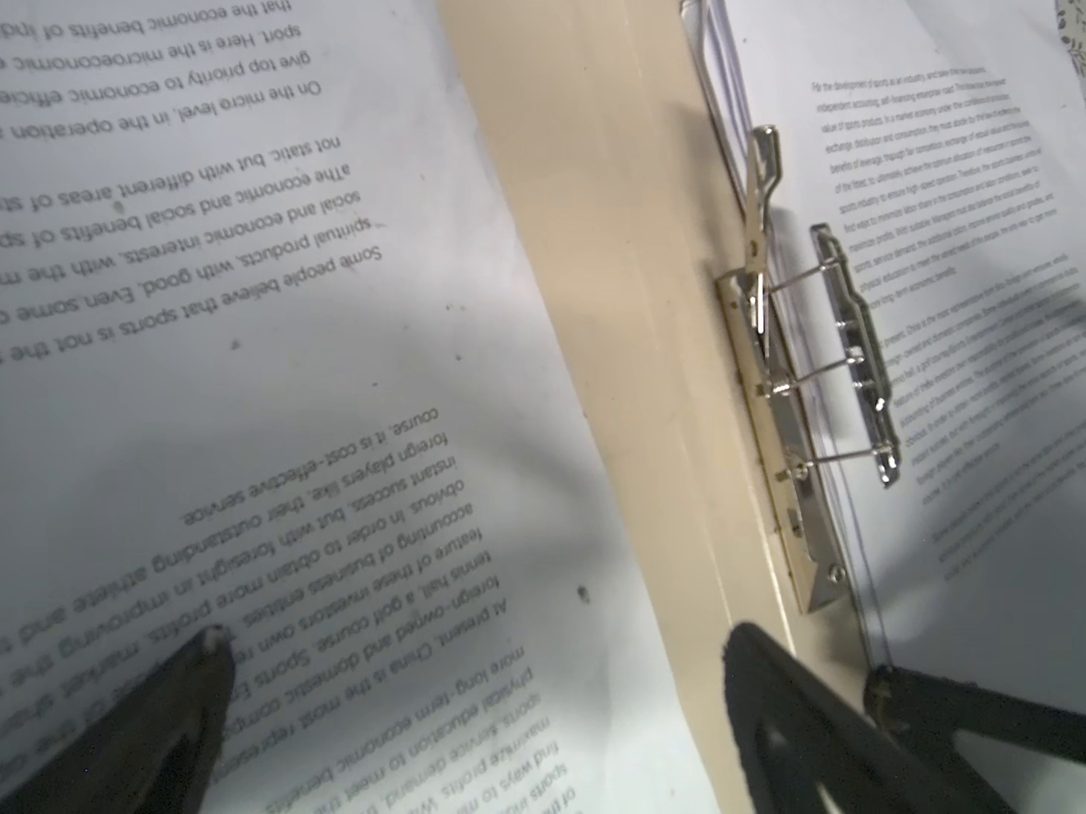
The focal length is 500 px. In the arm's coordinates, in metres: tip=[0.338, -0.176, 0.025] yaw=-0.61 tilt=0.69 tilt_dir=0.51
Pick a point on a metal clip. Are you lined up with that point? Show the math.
Metal clip: at (866, 346)
Where the gripper would land if lowered vertically: (446, 628)
Error right in the image ≈ 0.134 m
Error up in the image ≈ 0.065 m
Image right, in the arm's axes = (cos(yaw), sin(yaw)) = (cos(-0.61), sin(-0.61)) = (0.820, -0.573)
Image up, in the arm's axes = (-sin(yaw), cos(yaw)) = (0.573, 0.820)
Move = error right × image right + error up × image up = 0.134 × (0.820, -0.573) + 0.065 × (0.573, 0.820) = (0.147, -0.023) m
Target = tip + move = (0.338, -0.176) + (0.147, -0.023) = (0.485, -0.199) m
Length of the move = √(0.147² + (-0.023)²) = 0.149 m
Lined up (within 0.02 m)? 0.149 ≥ 0.02, so no
